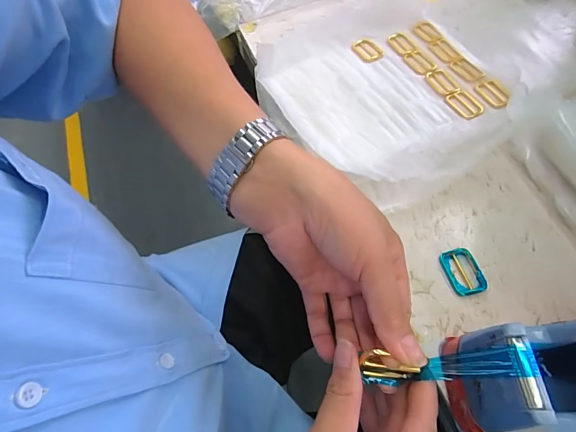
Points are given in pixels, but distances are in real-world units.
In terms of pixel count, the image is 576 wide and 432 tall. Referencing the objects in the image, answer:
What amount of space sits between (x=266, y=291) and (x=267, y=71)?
29.8cm

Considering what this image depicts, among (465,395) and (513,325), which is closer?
(513,325)

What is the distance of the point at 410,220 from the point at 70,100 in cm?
32.9

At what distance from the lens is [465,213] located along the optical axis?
362 millimetres

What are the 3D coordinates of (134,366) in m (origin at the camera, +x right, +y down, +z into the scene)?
(-0.095, 0.093, 0.216)

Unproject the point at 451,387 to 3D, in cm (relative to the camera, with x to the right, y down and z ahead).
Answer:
(12.8, 13.5, 27.4)

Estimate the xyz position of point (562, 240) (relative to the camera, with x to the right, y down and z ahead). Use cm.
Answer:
(26.7, 2.4, 33.9)

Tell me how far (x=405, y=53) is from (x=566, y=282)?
344mm

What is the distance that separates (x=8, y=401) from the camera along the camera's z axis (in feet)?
0.500

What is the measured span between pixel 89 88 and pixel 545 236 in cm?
43.6

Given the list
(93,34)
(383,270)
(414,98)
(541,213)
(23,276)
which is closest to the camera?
(23,276)

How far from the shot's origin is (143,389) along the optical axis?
0.215m

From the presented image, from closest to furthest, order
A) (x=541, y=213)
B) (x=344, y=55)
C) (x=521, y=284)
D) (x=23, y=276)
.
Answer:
(x=23, y=276), (x=521, y=284), (x=541, y=213), (x=344, y=55)

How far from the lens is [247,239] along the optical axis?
479mm

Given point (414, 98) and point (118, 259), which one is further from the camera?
point (414, 98)

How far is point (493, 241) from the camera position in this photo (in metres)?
0.343

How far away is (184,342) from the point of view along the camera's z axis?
0.261 meters

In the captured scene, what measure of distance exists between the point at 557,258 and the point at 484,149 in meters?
0.130

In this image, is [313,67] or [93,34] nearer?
[93,34]

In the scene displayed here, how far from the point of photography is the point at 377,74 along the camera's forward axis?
467 millimetres

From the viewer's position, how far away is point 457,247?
34.4 centimetres

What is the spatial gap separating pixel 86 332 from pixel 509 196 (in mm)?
398

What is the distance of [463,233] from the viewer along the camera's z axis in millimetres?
351
